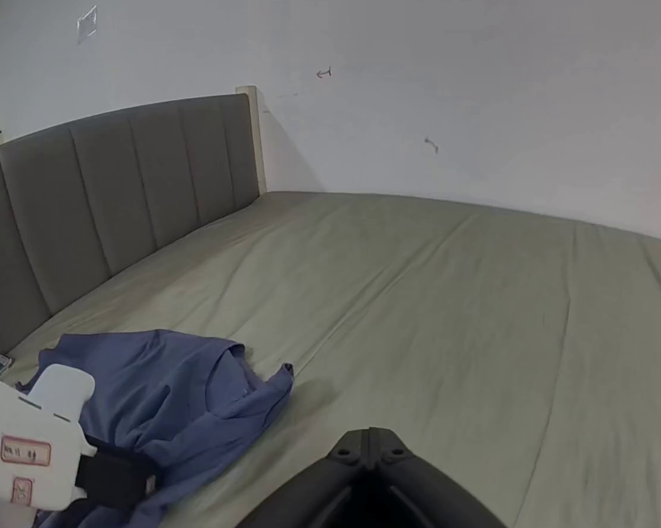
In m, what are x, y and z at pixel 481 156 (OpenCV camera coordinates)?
(0.427, -0.320, 0.880)

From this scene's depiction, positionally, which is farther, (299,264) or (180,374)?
(299,264)

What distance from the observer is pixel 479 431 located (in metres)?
0.271

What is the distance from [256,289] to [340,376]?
246 mm

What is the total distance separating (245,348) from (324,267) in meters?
0.235

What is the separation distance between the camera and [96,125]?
58.3 centimetres

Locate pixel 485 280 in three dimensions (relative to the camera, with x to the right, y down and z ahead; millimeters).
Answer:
(258, 25, 522)

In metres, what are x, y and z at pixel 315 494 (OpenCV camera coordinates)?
(-0.005, 0.055, 0.068)

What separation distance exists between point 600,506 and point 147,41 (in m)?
1.849

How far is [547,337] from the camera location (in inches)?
14.85

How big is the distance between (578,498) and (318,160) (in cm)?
109.3

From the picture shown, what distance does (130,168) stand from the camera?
683 mm

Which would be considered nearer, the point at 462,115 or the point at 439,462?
the point at 439,462

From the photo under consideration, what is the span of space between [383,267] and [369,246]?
0.099m

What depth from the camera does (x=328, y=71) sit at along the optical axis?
951 mm

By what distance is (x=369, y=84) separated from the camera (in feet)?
3.023

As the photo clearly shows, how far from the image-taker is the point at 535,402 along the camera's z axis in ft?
0.945

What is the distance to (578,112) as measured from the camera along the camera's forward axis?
0.700 metres

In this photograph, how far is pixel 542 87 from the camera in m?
0.721

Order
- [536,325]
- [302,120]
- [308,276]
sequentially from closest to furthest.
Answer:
[536,325]
[308,276]
[302,120]

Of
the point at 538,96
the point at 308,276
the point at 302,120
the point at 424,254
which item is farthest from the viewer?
the point at 302,120

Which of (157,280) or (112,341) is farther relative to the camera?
(157,280)

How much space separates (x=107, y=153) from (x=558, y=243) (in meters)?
1.025
